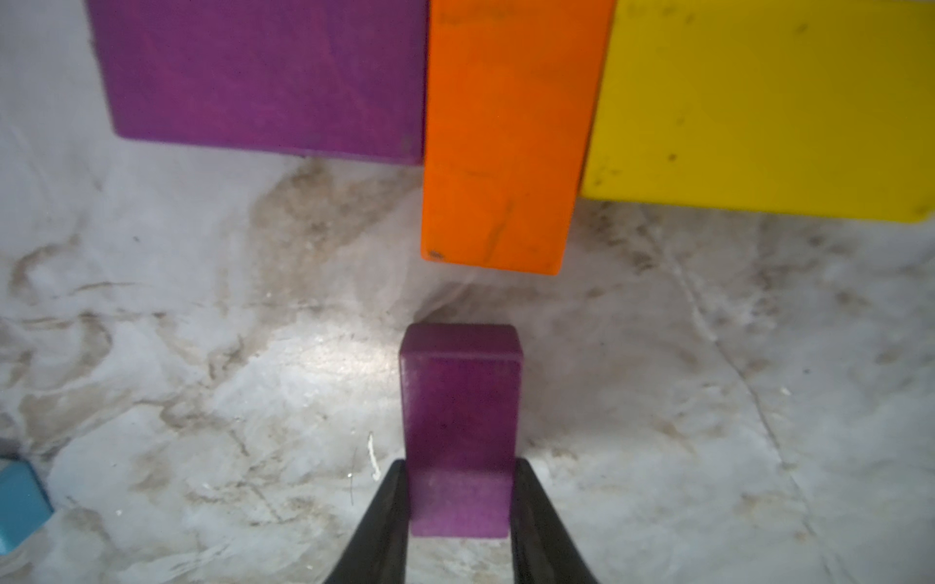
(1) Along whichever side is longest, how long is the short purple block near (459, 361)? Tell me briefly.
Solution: Approximately 5.7 cm.
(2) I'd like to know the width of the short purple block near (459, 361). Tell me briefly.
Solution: About 2.7 cm across.
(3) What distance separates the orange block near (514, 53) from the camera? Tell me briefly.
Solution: It's about 5.3 cm away.
